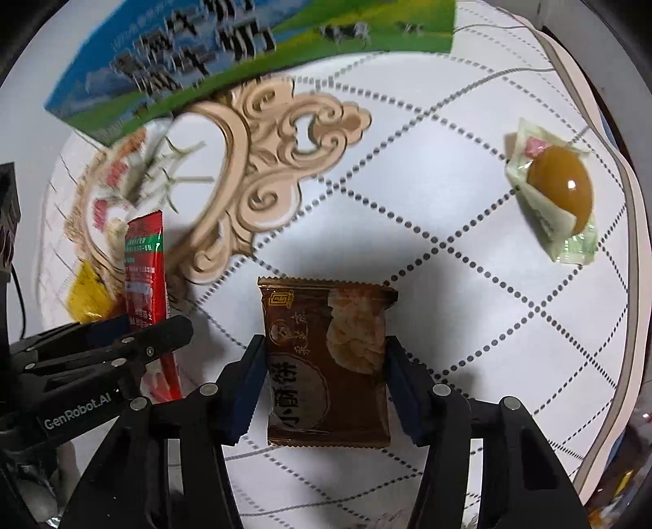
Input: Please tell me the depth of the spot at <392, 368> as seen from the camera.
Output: About 9.5 cm.
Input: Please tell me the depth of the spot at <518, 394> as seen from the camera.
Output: About 8.9 cm.
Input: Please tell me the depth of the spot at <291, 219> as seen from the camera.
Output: About 13.6 cm.
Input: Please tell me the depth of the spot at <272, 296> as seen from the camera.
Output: About 10.6 cm.
